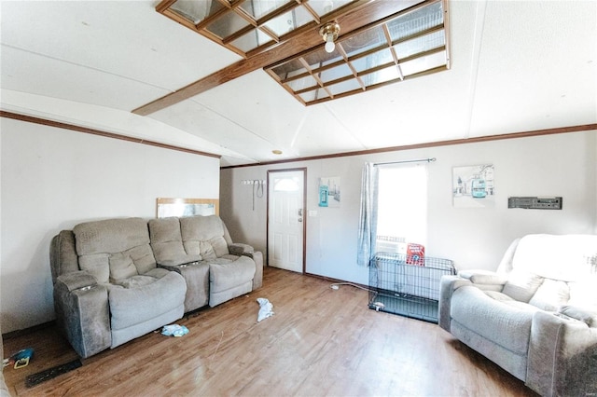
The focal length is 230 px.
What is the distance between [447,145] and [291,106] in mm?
2204

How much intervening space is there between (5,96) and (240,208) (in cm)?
362

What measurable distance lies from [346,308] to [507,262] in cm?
187

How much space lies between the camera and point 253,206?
5090 millimetres

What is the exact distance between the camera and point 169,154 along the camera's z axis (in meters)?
3.79

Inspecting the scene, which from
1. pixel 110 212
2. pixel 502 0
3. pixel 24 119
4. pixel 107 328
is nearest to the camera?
pixel 502 0

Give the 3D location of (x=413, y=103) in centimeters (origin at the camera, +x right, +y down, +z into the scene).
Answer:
(112, -92, 226)

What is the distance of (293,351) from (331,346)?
0.37 metres

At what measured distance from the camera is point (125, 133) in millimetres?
3180

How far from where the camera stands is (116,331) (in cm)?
210

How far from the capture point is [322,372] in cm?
188

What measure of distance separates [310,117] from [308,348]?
245 cm

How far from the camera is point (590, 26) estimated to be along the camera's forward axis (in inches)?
50.8

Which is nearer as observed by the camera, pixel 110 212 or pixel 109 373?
pixel 109 373

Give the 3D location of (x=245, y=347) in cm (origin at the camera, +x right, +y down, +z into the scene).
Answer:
(-50, 140, 220)

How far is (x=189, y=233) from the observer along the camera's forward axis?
3.53 metres

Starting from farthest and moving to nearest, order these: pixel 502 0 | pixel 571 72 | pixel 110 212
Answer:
1. pixel 110 212
2. pixel 571 72
3. pixel 502 0

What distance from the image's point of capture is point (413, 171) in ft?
11.2

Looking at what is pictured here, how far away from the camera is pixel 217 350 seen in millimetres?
2145

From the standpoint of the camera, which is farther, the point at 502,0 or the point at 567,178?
the point at 567,178

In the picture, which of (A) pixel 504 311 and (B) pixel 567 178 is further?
(B) pixel 567 178

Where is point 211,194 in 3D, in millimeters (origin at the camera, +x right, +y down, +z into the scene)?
(-1666, -80, 4449)

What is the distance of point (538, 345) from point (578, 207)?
1857mm
